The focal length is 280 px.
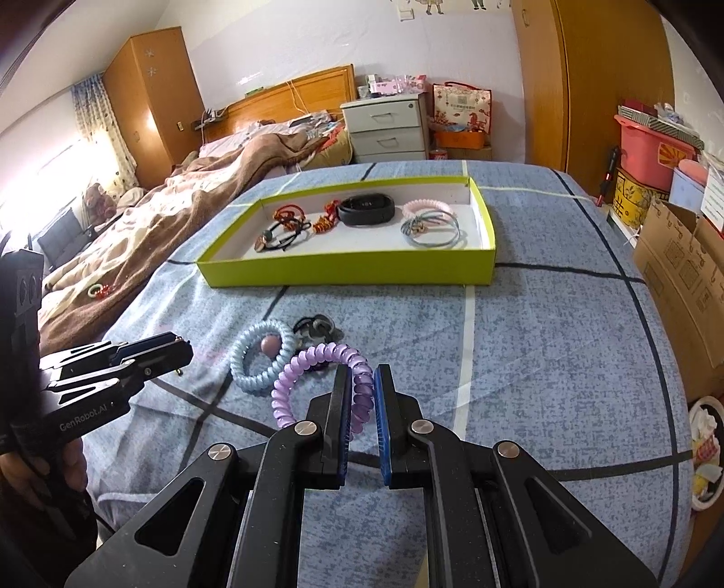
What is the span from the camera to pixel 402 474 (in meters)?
0.07

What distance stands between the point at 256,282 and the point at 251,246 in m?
0.09

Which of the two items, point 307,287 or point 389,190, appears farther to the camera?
point 389,190

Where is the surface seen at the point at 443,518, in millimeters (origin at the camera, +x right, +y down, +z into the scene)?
(18, 46, 45)

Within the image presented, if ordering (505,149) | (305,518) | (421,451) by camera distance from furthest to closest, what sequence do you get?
(505,149) → (305,518) → (421,451)

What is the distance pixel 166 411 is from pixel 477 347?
0.737 feet

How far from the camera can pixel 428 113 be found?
51.51 inches

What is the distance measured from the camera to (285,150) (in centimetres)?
103.9

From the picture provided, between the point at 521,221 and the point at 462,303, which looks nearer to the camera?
the point at 462,303

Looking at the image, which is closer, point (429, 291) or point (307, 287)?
point (429, 291)

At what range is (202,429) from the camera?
0.15 meters

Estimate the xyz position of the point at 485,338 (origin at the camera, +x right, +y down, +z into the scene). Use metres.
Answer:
(0.080, 0.022, 0.164)

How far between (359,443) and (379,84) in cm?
177.6

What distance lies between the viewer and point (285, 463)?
6.2cm

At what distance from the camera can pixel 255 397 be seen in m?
0.16

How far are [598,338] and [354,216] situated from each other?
250mm

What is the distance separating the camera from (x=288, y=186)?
454 mm

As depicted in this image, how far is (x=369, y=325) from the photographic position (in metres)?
0.19

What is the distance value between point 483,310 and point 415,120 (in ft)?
4.24

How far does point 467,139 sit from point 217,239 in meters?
1.53

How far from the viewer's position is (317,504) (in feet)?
0.36

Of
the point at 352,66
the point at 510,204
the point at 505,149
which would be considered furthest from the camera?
the point at 505,149

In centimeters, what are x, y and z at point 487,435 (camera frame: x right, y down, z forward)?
(6.5, 6.7, 12.1)
